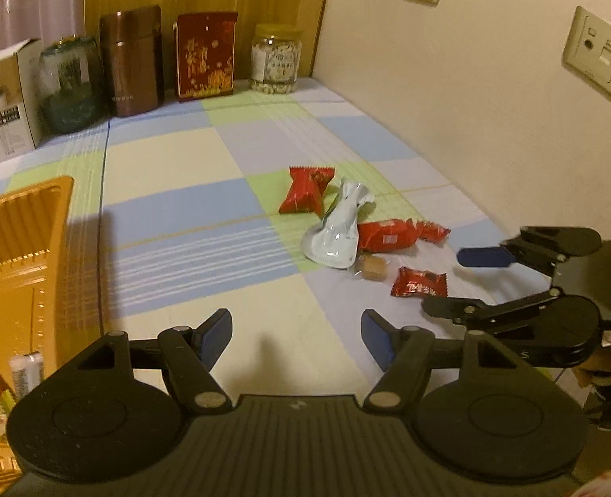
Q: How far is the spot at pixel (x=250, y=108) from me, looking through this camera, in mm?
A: 480 mm
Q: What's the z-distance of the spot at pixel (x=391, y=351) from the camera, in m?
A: 0.102 m
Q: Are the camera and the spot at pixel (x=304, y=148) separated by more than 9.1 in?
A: yes
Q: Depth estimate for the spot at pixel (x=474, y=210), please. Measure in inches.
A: 14.9 in
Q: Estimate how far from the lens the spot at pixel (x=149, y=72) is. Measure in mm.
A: 396 mm
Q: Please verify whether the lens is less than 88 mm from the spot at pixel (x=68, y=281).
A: no
